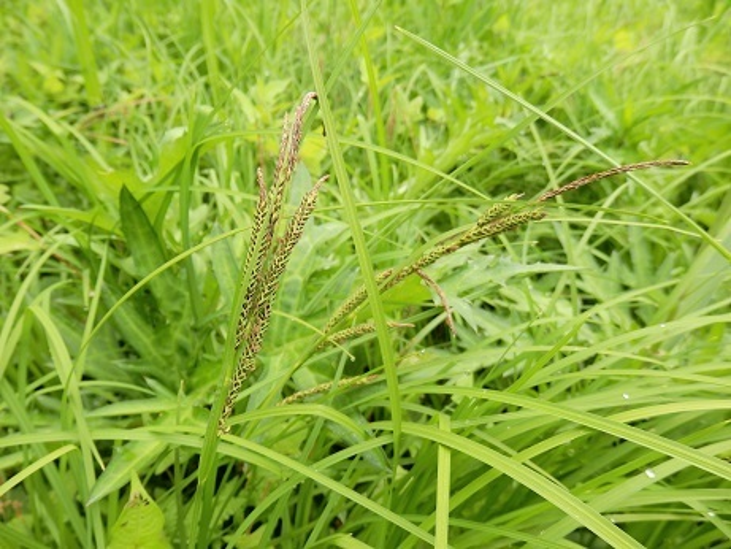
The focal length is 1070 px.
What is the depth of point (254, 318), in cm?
33.6
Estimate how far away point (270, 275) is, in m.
0.324
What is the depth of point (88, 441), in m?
0.424
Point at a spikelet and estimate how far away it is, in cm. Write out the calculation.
Pixel: (267, 256)
Edges: (222, 433), (308, 94)
Apparent span = √((308 - 222)² + (433 - 94)²) = 350 px
Actual span ≈ 10.5 cm
Distance = focal length · actual span / apparent span = 1070 · 10.5 / 350 = 32.1 cm
